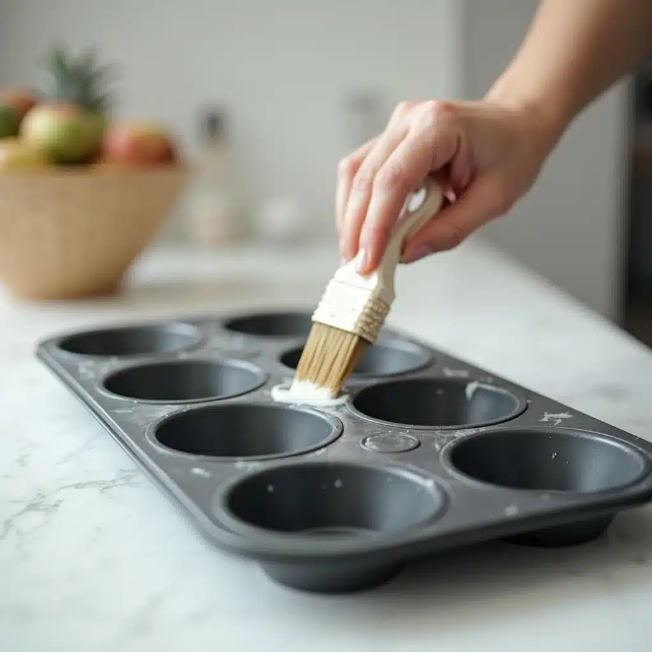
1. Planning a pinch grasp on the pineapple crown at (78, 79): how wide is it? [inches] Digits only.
3.0
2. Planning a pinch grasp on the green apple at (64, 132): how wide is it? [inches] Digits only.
3.0
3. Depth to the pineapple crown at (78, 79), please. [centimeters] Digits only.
150.6
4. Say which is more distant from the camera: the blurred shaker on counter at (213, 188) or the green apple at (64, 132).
blurred shaker on counter
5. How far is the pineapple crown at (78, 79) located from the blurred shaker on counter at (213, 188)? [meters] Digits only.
0.326
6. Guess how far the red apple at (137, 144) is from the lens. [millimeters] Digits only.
1426
